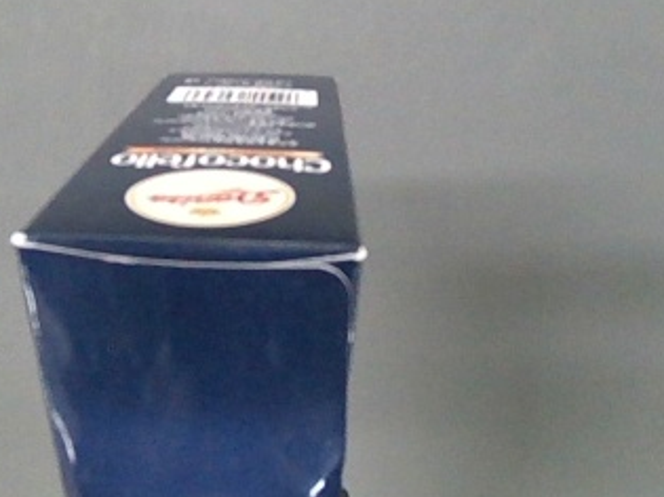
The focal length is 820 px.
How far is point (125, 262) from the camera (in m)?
0.093
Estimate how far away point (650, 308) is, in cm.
40.8
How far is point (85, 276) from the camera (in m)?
0.093
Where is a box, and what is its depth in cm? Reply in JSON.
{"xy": [194, 264], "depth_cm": 9.3}
